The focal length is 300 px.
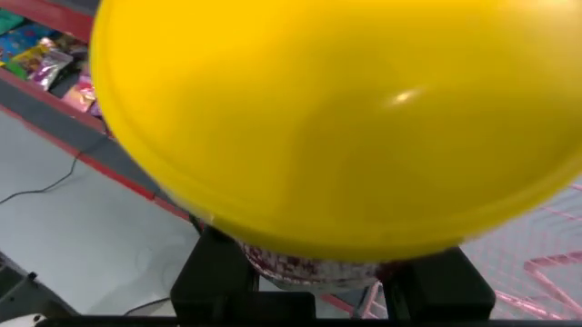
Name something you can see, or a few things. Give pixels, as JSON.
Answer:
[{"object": "yellow lid", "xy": [336, 118]}]

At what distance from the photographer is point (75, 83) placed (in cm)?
99.5

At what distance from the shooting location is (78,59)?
1.020m

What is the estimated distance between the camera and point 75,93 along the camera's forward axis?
3.100 feet

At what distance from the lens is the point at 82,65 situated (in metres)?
1.008

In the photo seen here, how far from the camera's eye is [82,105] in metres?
0.926

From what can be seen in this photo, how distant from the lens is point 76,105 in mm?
931

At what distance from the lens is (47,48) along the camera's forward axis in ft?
3.358

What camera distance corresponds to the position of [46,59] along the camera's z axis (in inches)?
39.67
